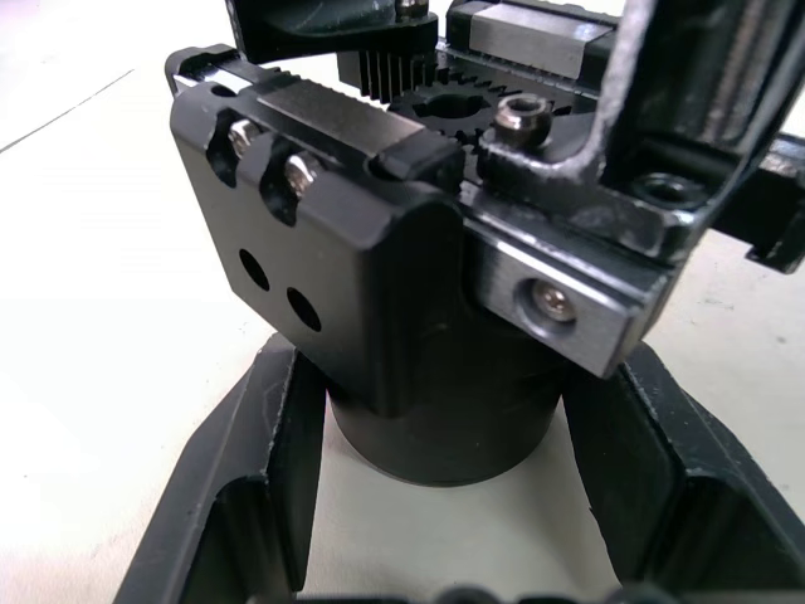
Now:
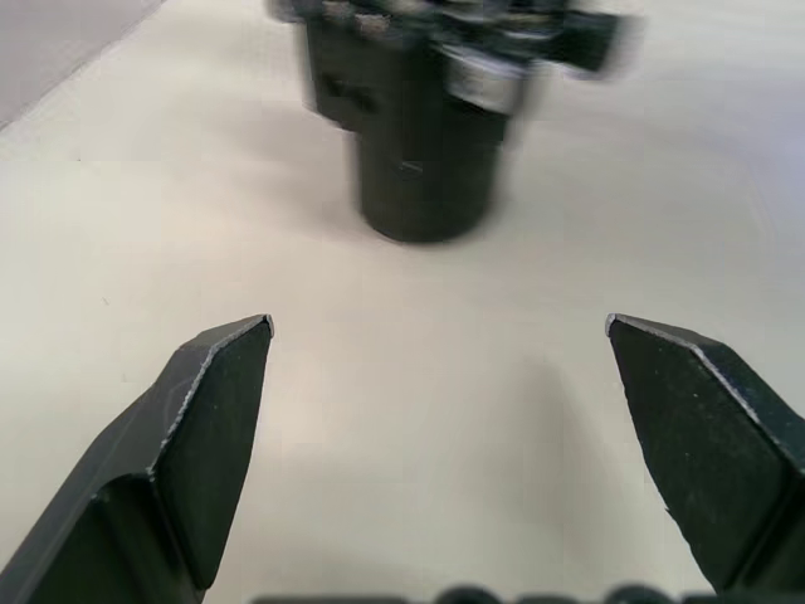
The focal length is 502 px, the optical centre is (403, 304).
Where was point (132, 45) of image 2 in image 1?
[82, 125]
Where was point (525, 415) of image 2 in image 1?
out of view
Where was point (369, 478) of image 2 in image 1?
out of view
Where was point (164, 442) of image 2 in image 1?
on the gripper
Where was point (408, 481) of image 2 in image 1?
out of view
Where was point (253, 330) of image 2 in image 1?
on the gripper
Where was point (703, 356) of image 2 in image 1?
on the gripper
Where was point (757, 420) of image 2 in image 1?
on the gripper
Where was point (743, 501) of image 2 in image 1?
on the gripper
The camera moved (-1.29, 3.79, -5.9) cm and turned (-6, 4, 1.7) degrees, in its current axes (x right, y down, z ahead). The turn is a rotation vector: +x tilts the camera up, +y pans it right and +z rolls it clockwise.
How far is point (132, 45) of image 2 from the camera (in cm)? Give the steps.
Match in image 1: (82, 125)
Lens distortion: small
Without the rotation = (82, 125) rotated by (6, -4, -1.7) degrees = (7, 63)
Shift in x = 7 - 132 = -125 px
Pixels from centre = 7 - 403 = -396 px
Depth = (focal length * move right - pixels from centre * move ahead) / shift = (502 * (-1.29) - (-396) * (-5.9)) / (-125) = (-647.58 - 2336.4) / (-125) = -2983.98 / (-125) = 23.9 cm
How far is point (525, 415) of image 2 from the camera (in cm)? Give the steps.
Match in image 1: out of view, so can't triangulate
Depth ~ 11.2 cm
